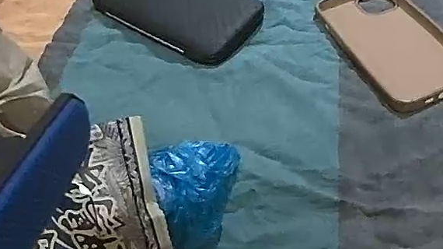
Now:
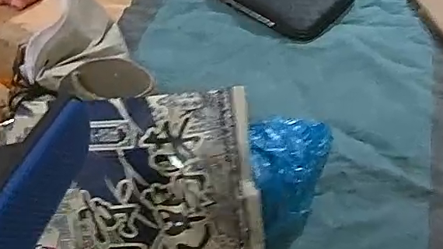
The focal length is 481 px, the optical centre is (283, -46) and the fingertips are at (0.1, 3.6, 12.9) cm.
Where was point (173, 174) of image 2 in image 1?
[84, 201]
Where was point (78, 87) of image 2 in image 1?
out of view
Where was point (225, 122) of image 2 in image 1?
[126, 150]
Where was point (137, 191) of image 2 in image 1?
[54, 217]
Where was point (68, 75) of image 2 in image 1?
out of view
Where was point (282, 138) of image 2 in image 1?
[185, 161]
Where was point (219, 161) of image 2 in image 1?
[123, 186]
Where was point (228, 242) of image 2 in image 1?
out of view
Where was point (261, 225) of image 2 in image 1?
[171, 243]
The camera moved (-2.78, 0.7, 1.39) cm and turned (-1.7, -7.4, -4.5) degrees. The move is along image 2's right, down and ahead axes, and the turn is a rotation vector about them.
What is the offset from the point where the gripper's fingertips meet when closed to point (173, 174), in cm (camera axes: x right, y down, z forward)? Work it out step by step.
In image 1: (84, 201)
Lens distortion: too large to triangulate
Depth by eye ≈ 18.2 cm
Right of the camera ≈ -4.6 cm
Down from the camera ≈ 9.2 cm
From the fingertips = (right, down, depth) - fingertips = (-4.6, 9.2, 18.2) - (0.1, 3.6, 12.9) = (-4.7, 5.6, 5.3) cm
Between the fingers? no
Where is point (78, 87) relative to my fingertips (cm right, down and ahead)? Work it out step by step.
In image 1: out of view, so can't triangulate
Depth by eye ≈ 23.5 cm
Right of the camera ≈ -11.1 cm
Down from the camera ≈ 7.2 cm
From the fingertips = (right, down, depth) - fingertips = (-11.1, 7.2, 23.5) - (0.1, 3.6, 12.9) = (-11.2, 3.6, 10.6) cm
Between the fingers? no
